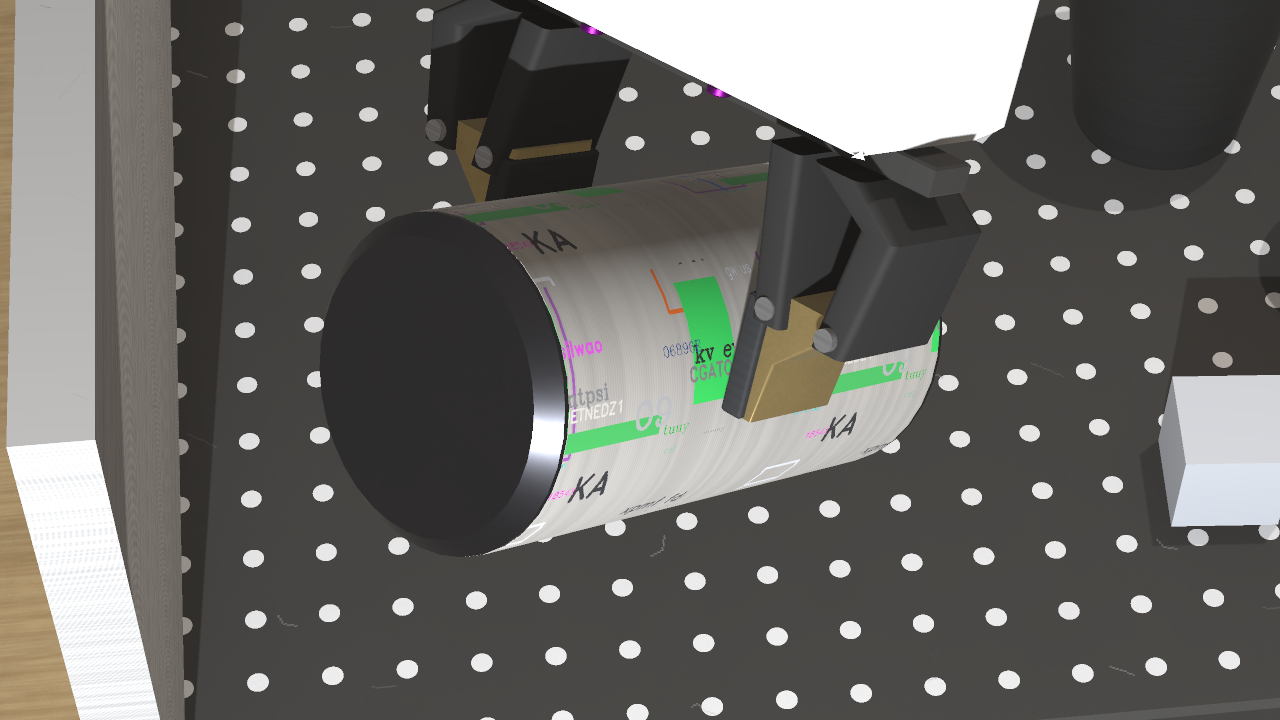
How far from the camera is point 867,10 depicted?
56.2 cm

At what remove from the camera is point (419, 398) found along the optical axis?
1.958 ft

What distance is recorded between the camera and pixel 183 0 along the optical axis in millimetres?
1054

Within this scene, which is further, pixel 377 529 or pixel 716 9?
pixel 377 529

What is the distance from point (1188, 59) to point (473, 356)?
1.409 feet

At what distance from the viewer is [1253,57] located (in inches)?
38.04

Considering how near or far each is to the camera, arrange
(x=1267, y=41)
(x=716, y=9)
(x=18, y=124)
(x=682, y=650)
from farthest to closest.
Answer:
(x=1267, y=41), (x=682, y=650), (x=18, y=124), (x=716, y=9)

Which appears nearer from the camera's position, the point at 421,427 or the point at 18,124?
the point at 421,427

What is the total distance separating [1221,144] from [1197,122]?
0.080ft

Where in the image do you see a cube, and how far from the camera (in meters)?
(1222, 450), 0.904 meters

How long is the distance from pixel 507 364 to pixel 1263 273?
46.0cm

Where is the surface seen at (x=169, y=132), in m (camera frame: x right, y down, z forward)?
(-0.149, -0.072, 1.004)

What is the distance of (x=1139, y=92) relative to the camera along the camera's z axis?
976mm

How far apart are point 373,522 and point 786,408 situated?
33.2cm

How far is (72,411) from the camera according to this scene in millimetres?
722

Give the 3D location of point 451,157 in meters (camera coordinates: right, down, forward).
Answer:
(-0.060, -0.065, 1.012)

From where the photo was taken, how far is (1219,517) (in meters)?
0.922

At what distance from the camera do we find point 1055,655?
899 mm
